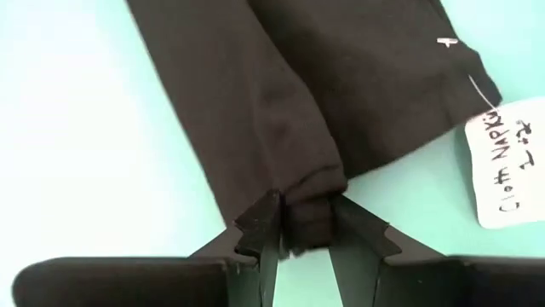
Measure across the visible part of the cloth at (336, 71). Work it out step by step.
True size ~ 15.2 cm
Edge pixels: (190, 139), (448, 20)
Size in the image = sqrt((448 - 190)**2 + (139 - 20)**2) = 284 px
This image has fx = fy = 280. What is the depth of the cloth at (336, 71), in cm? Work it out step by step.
Depth = focal length * true size / size in the image = 280 * 15.2 / 284 = 15.0 cm
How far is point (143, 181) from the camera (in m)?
0.18
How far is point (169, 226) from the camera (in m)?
0.17
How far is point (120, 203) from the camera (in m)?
0.18
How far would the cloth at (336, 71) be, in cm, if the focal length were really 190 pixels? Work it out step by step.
Depth = focal length * true size / size in the image = 190 * 15.2 / 284 = 10.2 cm
